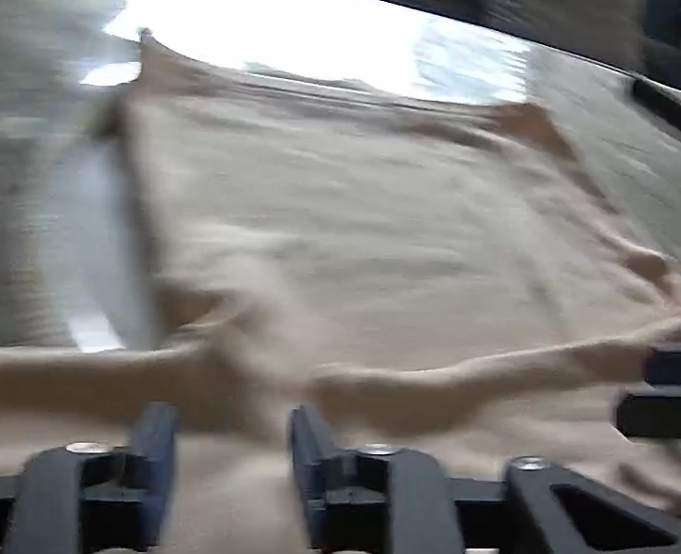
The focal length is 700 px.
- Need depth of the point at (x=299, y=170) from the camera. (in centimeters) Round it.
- ~32 cm.
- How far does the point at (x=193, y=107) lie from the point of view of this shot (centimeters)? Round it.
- ~33 cm.
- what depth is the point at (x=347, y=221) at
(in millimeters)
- ~303 mm.
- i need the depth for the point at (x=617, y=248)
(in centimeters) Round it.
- ~37 cm.
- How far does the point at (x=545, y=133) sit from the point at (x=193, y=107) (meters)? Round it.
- ~0.23 m.
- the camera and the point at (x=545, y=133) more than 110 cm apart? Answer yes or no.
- No.
